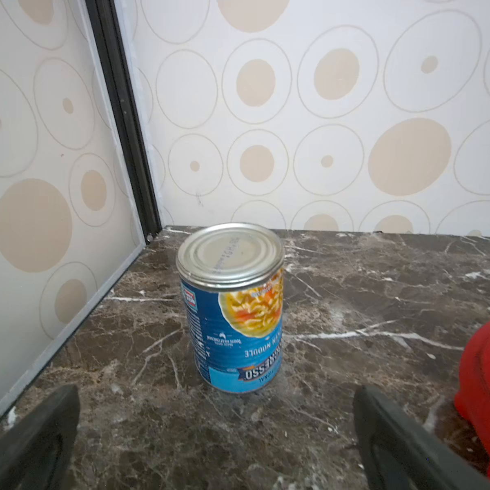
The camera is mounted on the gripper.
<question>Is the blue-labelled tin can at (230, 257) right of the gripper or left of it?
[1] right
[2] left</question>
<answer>[1]</answer>
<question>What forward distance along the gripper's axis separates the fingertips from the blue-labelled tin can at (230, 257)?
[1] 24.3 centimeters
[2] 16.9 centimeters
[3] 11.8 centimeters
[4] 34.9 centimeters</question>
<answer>[3]</answer>
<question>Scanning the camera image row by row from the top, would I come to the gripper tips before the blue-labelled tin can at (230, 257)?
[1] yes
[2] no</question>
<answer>[2]</answer>
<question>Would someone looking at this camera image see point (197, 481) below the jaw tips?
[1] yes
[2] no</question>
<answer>[1]</answer>
